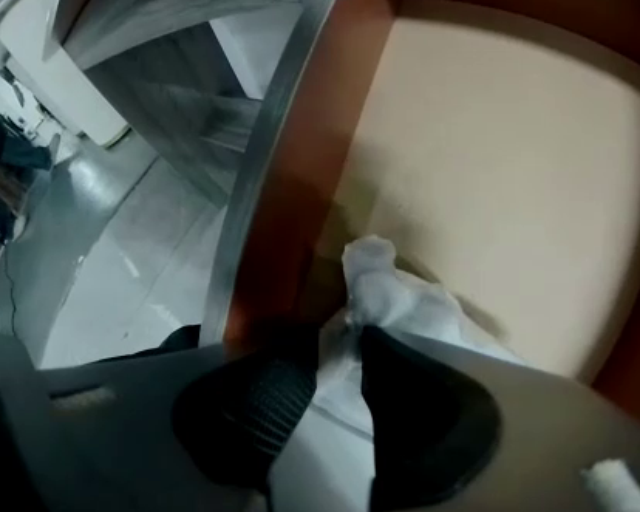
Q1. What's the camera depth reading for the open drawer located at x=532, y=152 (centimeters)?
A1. 7.1 cm

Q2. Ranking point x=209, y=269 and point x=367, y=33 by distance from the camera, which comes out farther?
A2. point x=209, y=269

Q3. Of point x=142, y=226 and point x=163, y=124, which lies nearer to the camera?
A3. point x=163, y=124

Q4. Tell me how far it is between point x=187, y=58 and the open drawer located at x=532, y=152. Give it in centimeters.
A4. 75.2 cm

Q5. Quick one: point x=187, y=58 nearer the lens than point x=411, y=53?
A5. no

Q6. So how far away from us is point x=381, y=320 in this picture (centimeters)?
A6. 10.6 cm

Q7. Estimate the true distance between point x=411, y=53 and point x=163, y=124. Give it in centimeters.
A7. 67.7 cm

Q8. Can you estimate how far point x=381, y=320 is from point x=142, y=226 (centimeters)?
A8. 84.3 cm

